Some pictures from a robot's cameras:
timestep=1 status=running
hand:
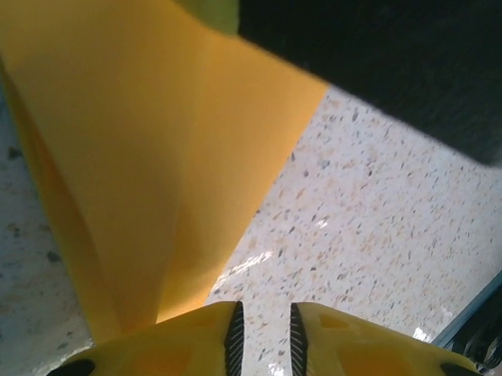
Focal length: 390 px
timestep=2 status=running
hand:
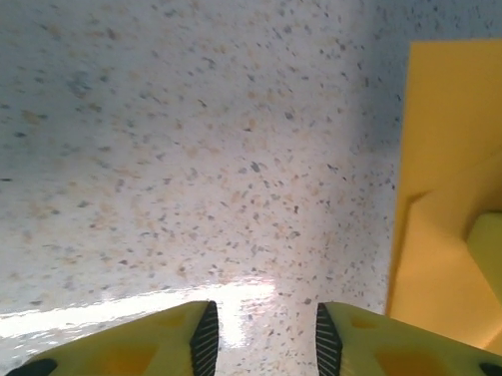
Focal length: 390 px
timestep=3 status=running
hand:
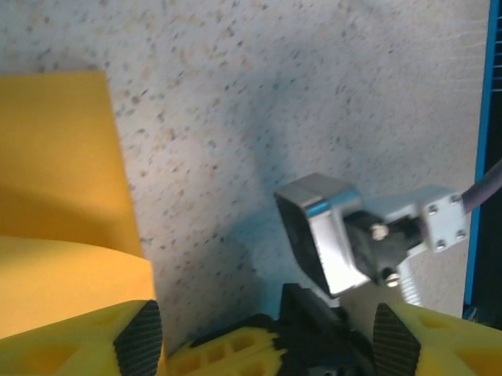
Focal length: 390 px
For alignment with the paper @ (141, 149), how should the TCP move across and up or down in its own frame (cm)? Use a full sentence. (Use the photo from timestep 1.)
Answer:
Pointing the fingers straight at the paper @ (141, 149) calls for a shift of 2.6 centimeters to the left and 4.1 centimeters up.
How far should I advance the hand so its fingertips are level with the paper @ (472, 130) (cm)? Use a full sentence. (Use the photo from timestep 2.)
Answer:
In the gripper's forward direction, the gap from the tips to the paper @ (472, 130) measures 5.7 centimeters.
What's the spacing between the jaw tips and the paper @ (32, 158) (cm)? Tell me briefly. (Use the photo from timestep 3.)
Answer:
The paper @ (32, 158) lies roughly 8.6 centimeters from the fingertips.
